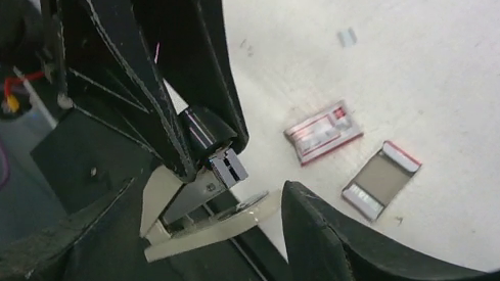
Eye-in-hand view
Operator: Measure longest side of the small labelled box at (330, 129).
a. 27.6 centimetres
b. 6.2 centimetres
c. 13.0 centimetres
Robot: b
Operator: For the small labelled box at (330, 129), is its width over 2 centimetres?
a. No
b. Yes
Robot: b
Operator: Camera-to-small labelled box at (330, 129) range?
a. 116.3 centimetres
b. 39.7 centimetres
c. 67.9 centimetres
d. 23.2 centimetres
Robot: b
